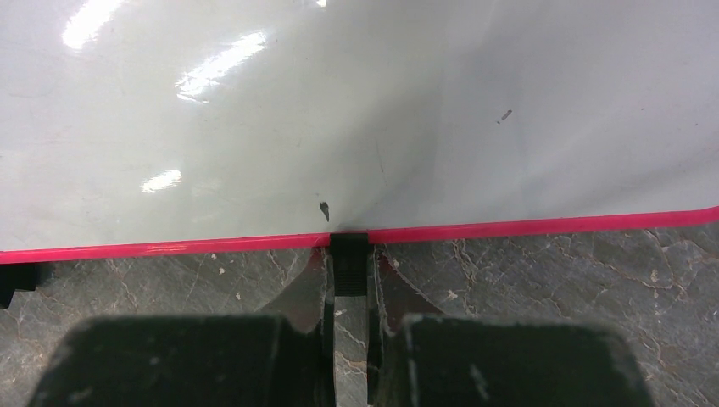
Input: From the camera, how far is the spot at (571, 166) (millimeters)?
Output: 141 millimeters
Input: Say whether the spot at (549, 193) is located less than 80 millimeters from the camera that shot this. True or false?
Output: False
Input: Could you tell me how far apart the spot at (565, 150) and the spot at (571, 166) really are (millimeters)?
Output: 7 millimeters
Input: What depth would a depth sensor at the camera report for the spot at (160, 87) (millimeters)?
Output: 151 millimeters
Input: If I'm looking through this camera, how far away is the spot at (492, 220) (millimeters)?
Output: 146 millimeters
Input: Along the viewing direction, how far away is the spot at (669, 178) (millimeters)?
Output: 137 millimeters
